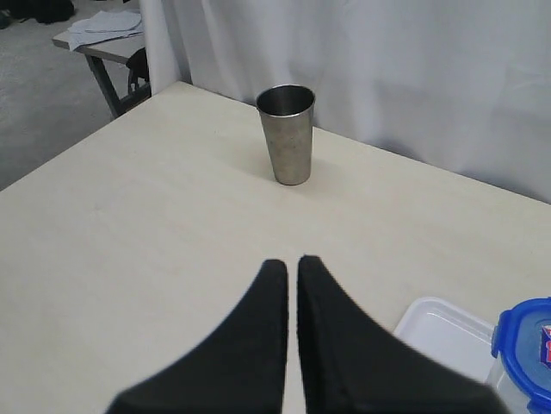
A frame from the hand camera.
Query: Before I do anything, I need to know how wide the steel cup at (287, 133) is. No need to be exact. Answer in a sentence.
Result: I'd put it at 74 millimeters.
Query: how long is the steel cup at (287, 133)
No need to be exact. Answer in a sentence.
Result: I'd say 162 millimeters.
Query: The tray at (440, 332) and the steel cup at (287, 133): distance? No need to be exact. Tell me briefly.
Result: About 334 millimeters.
